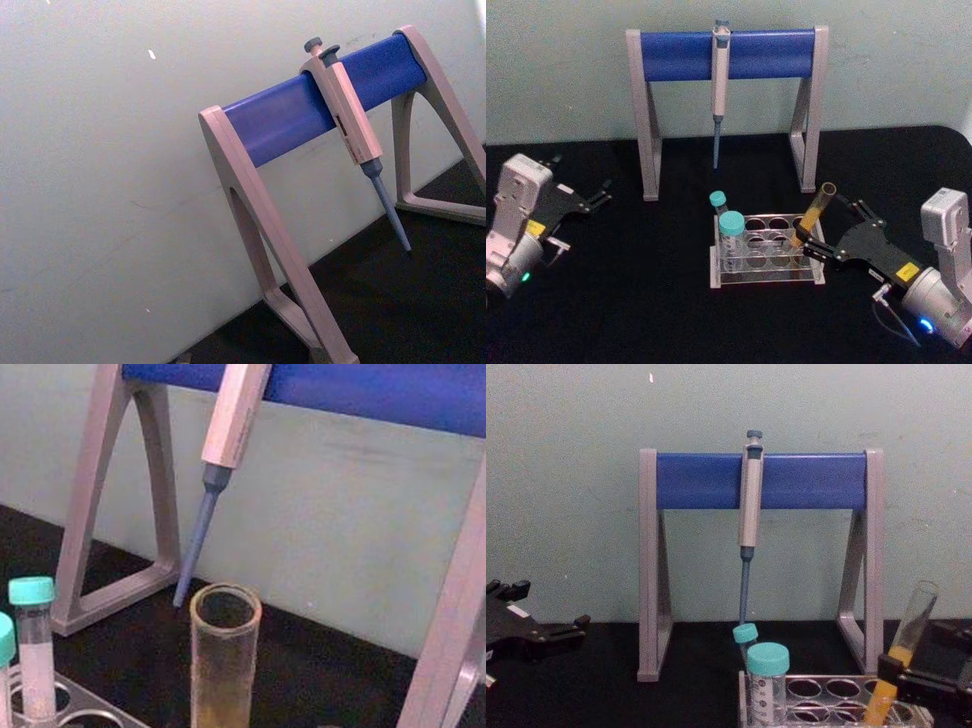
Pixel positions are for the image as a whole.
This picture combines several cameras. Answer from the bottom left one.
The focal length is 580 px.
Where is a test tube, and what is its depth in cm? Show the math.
Location: (224, 708)
Edge pixels: (191, 719), (248, 725)
Span in the image = sqrt((248 - 191)**2 + (725 - 719)**2) = 57 px
Physical span ~ 1.7 cm
Depth = focal length * physical span / span in the image = 580 * 1.7 / 57 = 17.3 cm
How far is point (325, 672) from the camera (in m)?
0.45
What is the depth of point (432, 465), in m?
0.44
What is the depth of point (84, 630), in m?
0.49
